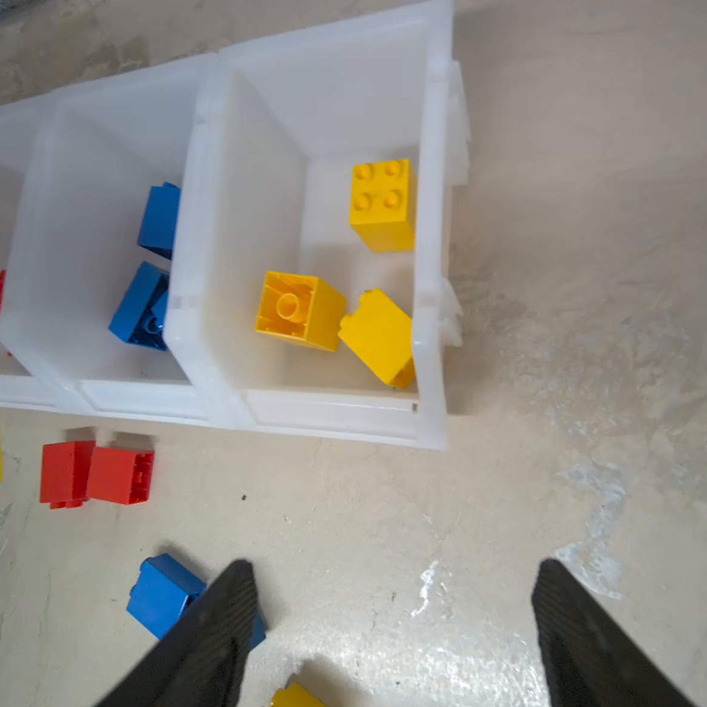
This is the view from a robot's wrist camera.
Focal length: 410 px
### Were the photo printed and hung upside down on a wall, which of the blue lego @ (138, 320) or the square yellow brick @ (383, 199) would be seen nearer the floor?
the square yellow brick

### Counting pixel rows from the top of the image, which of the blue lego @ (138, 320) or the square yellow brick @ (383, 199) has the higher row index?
the blue lego

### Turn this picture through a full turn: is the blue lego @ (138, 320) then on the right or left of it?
left

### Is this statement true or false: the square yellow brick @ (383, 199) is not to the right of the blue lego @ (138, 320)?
false

